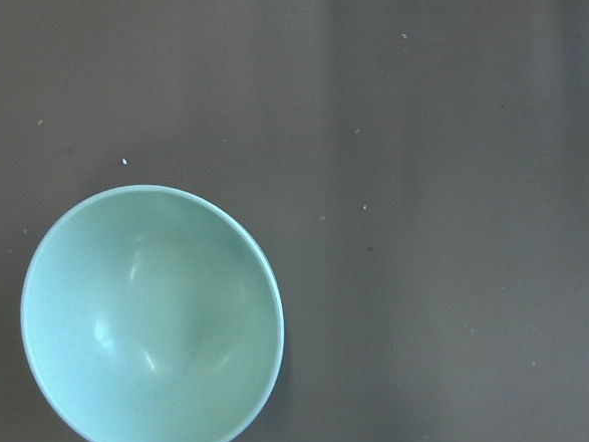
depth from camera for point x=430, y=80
25.2 cm
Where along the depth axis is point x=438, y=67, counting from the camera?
25.1 cm
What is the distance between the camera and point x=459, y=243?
25.5 cm
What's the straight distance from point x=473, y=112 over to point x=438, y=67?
3.0 cm
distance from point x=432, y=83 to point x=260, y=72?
9.7 cm
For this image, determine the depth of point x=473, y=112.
25.0 cm
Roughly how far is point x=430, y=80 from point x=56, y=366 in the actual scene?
25.4 cm
